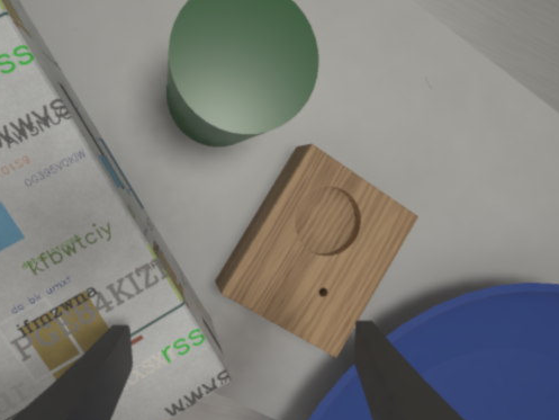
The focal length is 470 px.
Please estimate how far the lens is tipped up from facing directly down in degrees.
15
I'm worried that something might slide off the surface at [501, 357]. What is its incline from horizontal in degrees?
0
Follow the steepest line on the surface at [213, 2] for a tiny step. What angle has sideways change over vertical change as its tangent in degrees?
90
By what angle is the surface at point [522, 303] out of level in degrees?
30
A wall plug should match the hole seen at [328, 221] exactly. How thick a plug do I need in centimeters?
3
